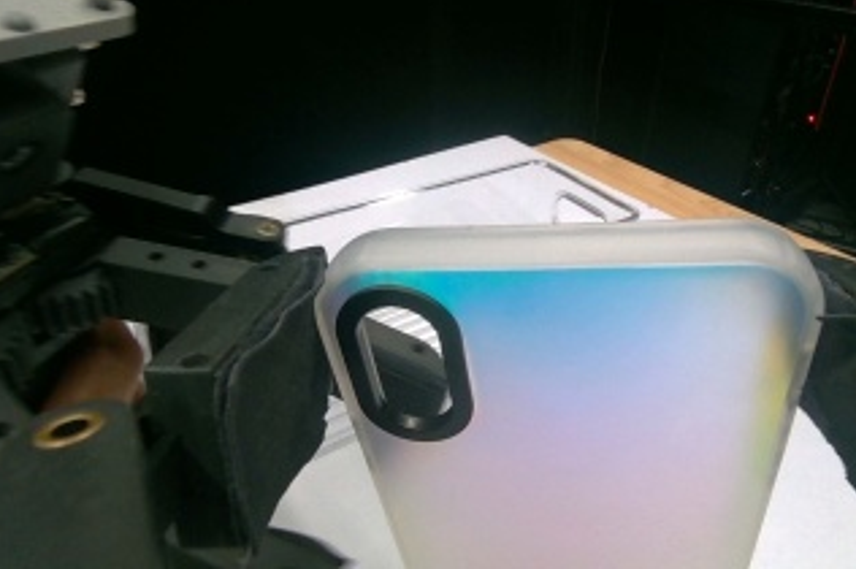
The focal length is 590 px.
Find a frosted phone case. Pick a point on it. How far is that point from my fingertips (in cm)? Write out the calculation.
Where the fingertips would meet: pixel (546, 278), depth: about 11.2 cm
Frosted phone case: pixel (627, 331), depth: about 7.8 cm
Ahead = object depth - fingertip depth = 7.8 - 11.2 = -3.4 cm
Right of the fingertips: about 0.8 cm
Down from the fingertips: about 0.5 cm
Total distance = sqrt(ahead^2 + right^2 + down^2) = sqrt((-3.4)^2 + 0.8^2 + 0.5^2) = 3.5 cm
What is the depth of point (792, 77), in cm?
162.6
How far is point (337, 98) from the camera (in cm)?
107.8
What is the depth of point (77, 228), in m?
0.142
